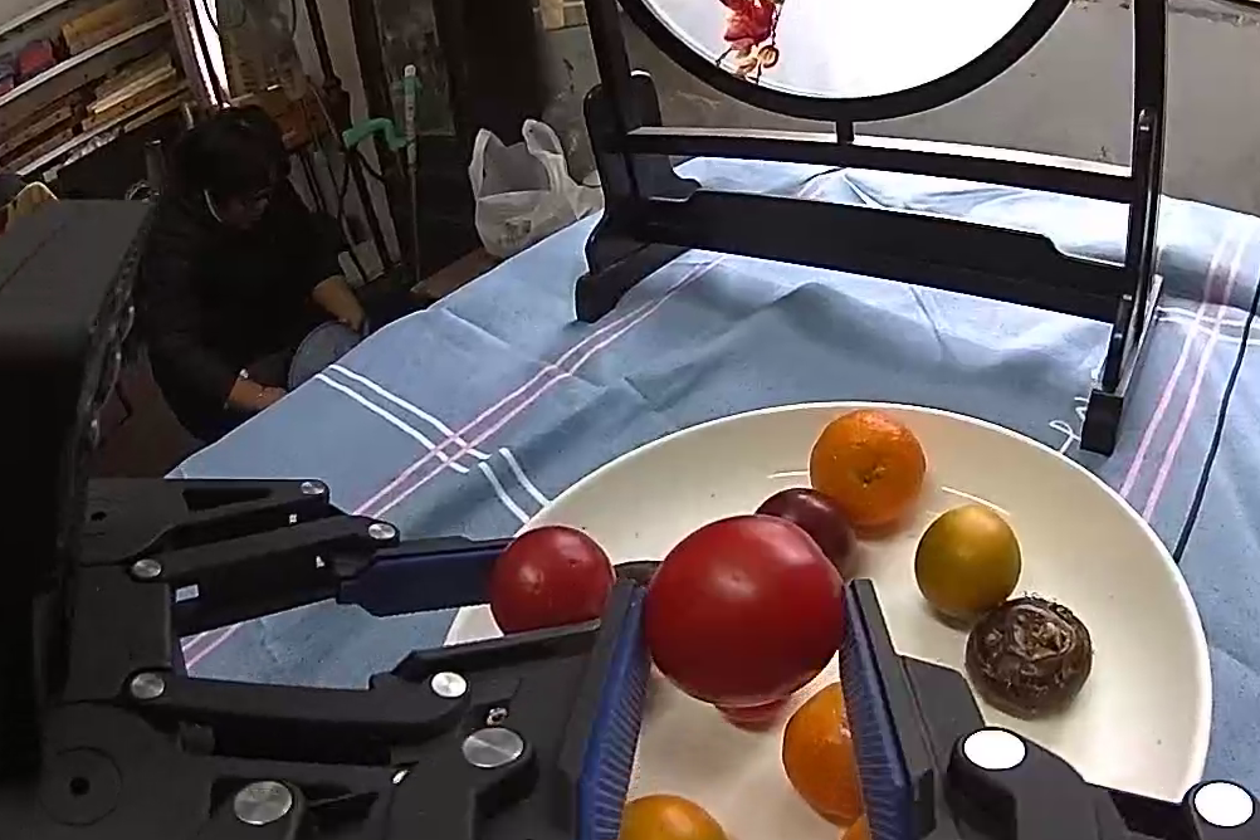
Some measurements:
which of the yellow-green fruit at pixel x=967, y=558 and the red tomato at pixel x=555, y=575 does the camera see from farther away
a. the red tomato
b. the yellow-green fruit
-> b
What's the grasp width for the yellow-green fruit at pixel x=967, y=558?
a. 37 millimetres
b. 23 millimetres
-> a
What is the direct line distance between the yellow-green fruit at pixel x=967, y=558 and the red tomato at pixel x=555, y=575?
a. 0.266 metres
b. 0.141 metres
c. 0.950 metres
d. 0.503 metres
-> b
